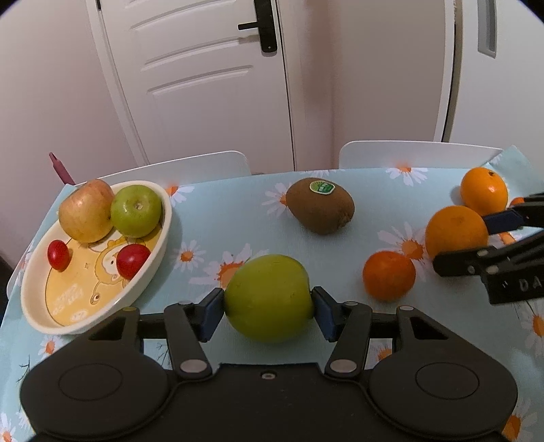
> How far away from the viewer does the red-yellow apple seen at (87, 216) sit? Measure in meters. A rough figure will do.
Depth: 0.21 m.
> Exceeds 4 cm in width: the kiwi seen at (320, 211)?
Yes.
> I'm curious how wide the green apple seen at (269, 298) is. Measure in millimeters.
Somewhere near 48 mm.
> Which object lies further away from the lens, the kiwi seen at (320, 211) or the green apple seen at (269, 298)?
The kiwi, it's more distant.
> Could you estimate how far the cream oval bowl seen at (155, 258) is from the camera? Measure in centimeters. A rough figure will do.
Approximately 18 cm.
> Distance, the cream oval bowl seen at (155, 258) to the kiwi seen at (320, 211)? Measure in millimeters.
I'd say 135 mm.
